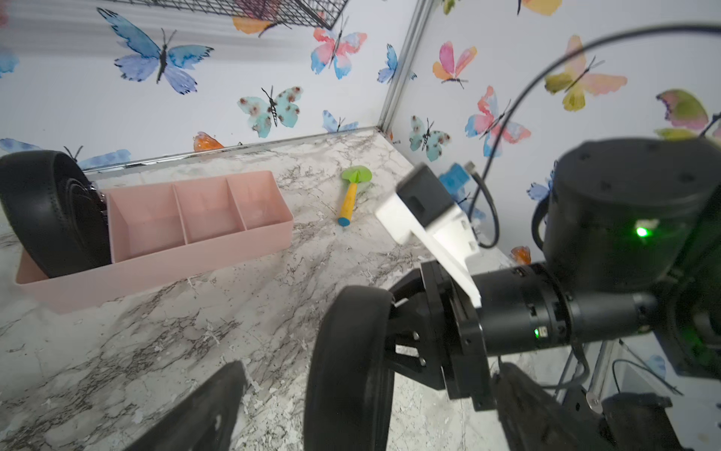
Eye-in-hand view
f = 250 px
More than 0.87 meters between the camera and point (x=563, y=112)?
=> no
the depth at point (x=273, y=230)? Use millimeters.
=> about 388 millimeters
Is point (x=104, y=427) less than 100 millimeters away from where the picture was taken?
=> no
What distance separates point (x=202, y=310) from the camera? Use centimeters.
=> about 34.6 centimeters
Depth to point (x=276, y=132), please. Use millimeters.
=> about 638 millimeters
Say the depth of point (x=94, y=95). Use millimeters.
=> about 390 millimeters
